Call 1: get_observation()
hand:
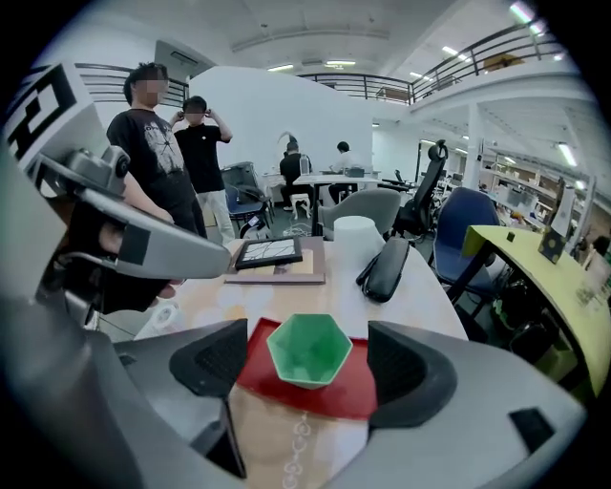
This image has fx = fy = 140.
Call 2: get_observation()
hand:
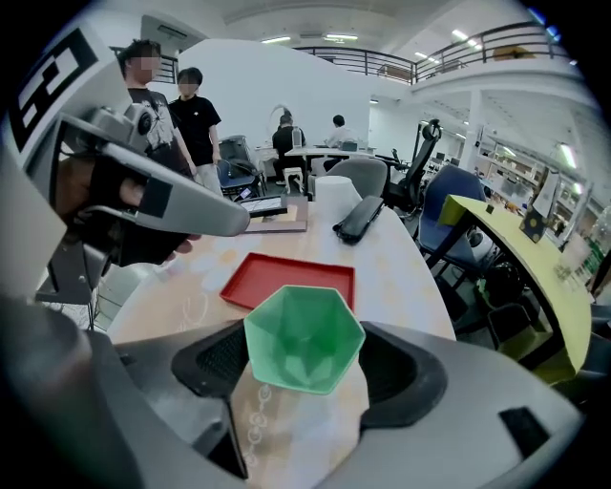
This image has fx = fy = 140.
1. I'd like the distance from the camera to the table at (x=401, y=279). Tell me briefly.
The camera is 218 mm from the table at (x=401, y=279).
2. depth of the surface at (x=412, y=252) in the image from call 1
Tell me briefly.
Depth: 345 mm.
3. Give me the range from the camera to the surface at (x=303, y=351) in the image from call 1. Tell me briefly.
Close to 151 mm.
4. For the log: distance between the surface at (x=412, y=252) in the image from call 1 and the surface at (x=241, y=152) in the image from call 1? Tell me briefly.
3101 mm or so.
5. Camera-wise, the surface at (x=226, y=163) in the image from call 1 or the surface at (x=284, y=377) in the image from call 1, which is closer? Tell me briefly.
That would be the surface at (x=284, y=377) in the image from call 1.
